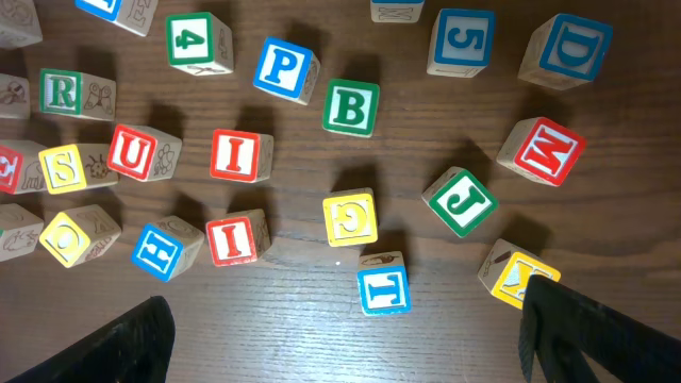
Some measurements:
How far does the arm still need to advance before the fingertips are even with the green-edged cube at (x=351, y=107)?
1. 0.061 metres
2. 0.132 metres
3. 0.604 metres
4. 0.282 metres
2
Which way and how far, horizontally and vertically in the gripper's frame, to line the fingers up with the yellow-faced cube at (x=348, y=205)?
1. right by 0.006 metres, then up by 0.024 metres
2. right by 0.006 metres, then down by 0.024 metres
2
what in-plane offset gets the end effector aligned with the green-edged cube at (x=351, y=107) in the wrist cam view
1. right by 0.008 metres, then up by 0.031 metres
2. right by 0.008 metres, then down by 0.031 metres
1
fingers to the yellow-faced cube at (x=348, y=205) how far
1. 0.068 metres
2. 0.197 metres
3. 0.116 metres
3
